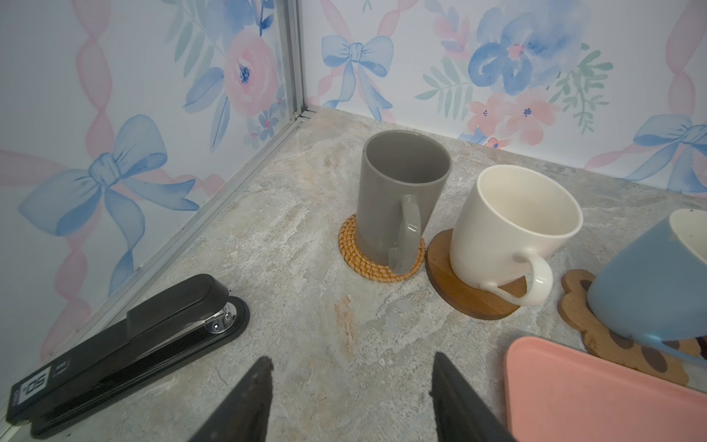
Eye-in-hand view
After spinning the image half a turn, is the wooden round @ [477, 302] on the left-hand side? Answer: yes
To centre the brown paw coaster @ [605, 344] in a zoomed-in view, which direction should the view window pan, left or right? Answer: right
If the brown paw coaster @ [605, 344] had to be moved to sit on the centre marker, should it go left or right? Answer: left
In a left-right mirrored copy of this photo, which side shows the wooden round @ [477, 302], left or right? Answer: left
